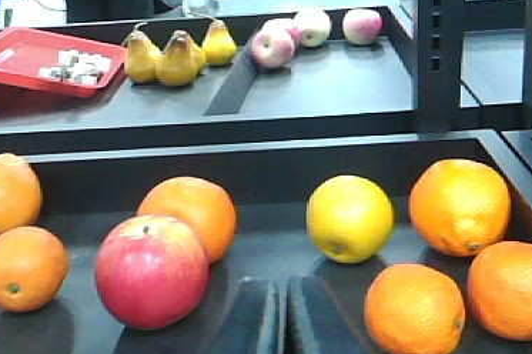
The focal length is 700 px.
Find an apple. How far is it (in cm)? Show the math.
Location: (151, 259)
Edge pixels: (101, 300), (199, 242)
Size in pixels = sqrt((199 - 101)^2 + (300 - 242)^2) = 114 px
True size: about 9.2 cm
Distance = focal length * true size / size in pixels = 700 * 9.2 / 114 = 56.5 cm
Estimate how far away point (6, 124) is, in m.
1.174
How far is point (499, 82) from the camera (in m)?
1.191
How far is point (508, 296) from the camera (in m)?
0.534
